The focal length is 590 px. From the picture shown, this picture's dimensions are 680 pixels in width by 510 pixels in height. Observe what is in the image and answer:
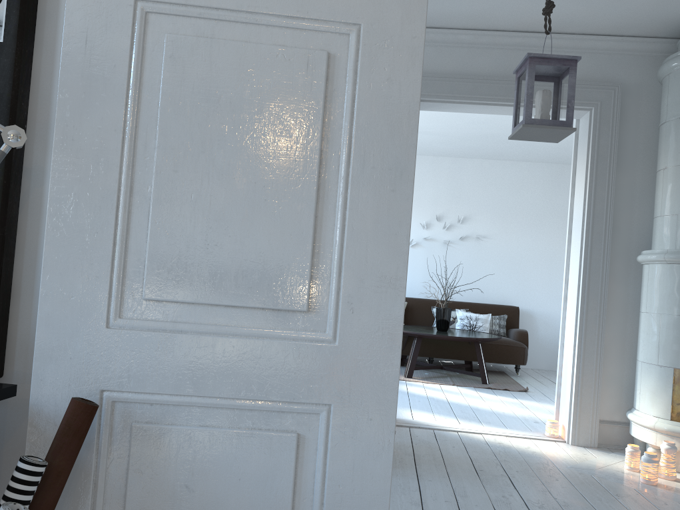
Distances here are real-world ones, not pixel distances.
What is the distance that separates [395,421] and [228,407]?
31 cm

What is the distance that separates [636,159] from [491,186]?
158 inches

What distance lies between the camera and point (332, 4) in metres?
1.12

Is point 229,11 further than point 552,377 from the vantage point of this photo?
No

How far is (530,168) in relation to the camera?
8.10 metres

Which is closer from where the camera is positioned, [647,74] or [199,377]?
[199,377]

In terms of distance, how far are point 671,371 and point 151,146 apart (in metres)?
3.51

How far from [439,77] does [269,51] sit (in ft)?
10.9

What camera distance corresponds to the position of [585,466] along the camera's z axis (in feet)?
11.5

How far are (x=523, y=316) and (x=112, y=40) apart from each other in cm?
760

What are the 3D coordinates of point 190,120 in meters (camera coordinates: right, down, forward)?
(-0.27, -0.25, 1.09)

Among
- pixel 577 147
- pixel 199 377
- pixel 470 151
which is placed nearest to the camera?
pixel 199 377

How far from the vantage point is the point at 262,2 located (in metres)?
1.11

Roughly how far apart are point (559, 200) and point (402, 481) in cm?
601

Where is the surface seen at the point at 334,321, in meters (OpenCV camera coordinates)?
(-0.01, 0.13, 1.10)

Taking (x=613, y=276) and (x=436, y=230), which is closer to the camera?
(x=613, y=276)

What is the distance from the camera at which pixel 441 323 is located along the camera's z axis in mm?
6751

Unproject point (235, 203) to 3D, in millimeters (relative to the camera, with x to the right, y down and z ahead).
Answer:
(-193, -95, 1094)

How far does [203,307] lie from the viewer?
42.9 inches

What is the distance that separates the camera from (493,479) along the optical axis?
3147mm

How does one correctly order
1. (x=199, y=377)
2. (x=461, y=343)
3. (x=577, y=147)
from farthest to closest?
1. (x=461, y=343)
2. (x=577, y=147)
3. (x=199, y=377)

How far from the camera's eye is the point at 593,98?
411 cm

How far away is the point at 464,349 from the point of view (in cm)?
707
